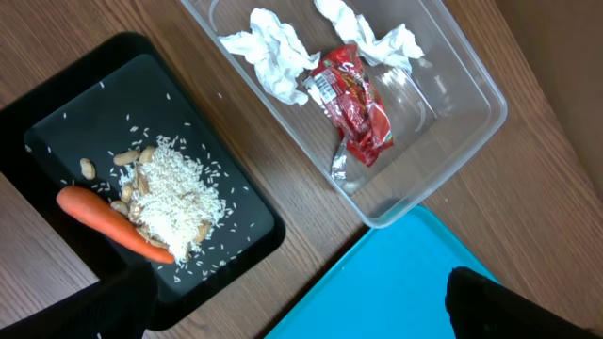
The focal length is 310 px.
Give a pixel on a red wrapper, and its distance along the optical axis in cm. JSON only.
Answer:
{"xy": [357, 113], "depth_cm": 34.8}

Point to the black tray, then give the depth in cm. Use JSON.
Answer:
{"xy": [76, 123], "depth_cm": 32.6}

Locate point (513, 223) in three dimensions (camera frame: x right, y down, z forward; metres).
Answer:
(0.295, 0.075, 0.427)

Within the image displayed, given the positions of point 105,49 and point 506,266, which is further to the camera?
point 506,266

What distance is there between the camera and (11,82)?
12.49 inches

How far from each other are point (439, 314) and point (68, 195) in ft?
1.547

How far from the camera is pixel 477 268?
16.36 inches

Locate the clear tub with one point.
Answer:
(471, 123)

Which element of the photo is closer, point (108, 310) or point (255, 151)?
point (108, 310)

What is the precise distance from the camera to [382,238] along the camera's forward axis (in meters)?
0.392

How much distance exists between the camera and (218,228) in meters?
0.359

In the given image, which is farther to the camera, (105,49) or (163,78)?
(163,78)

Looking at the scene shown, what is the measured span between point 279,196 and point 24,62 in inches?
11.98

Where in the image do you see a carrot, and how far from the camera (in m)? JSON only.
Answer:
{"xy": [108, 221], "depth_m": 0.318}

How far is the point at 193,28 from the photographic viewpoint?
0.340 m

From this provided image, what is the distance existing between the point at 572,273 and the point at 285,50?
51.9 centimetres

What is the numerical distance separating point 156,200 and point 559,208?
0.539 meters

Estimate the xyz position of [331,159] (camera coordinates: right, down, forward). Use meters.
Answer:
(0.034, -0.013, 0.376)

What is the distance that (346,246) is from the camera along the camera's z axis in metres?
0.390

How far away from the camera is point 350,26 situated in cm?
33.8

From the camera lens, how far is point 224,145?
35.0cm
